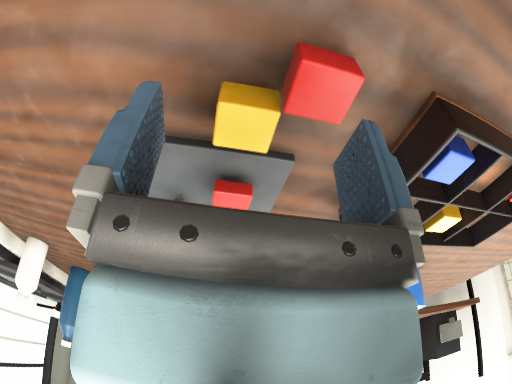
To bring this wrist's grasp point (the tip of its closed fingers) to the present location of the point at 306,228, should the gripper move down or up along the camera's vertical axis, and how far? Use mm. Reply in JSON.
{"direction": "down", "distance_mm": 42}

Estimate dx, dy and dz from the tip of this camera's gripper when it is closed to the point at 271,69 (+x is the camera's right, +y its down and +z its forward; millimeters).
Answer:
(9, -47, 32)

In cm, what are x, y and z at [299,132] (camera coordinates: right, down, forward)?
(3.5, -4.8, 20.6)

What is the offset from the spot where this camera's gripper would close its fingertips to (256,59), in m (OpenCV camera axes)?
(-0.001, -0.052, 0.026)

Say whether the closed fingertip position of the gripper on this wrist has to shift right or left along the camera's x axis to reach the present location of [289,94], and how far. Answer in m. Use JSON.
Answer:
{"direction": "right", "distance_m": 0.018}

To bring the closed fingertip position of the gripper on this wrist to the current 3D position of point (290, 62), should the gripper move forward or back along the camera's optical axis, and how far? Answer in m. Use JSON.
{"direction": "forward", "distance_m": 0.025}

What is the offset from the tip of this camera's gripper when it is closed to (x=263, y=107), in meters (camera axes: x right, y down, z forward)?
(0.003, -0.020, 0.030)

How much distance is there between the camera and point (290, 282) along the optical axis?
6.1 cm

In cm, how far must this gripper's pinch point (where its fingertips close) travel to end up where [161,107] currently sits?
4.8

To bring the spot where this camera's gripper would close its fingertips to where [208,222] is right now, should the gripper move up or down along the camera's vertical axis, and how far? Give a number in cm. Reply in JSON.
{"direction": "down", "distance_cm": 4.0}

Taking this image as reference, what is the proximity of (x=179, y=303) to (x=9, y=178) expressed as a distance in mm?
406

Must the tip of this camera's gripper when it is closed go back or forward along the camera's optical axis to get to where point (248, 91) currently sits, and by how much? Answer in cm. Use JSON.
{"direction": "forward", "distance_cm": 3.7}

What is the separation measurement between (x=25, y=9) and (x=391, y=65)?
0.842 feet

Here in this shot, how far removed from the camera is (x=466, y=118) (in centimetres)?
14.8

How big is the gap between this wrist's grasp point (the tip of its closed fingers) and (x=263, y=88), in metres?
0.057

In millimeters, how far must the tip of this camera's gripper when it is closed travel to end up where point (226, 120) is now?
45

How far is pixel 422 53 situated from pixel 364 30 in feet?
0.152

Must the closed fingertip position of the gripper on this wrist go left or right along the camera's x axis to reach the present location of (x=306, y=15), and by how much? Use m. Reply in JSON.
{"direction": "right", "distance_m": 0.027}

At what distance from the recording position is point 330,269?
65 millimetres

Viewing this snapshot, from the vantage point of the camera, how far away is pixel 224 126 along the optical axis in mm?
169
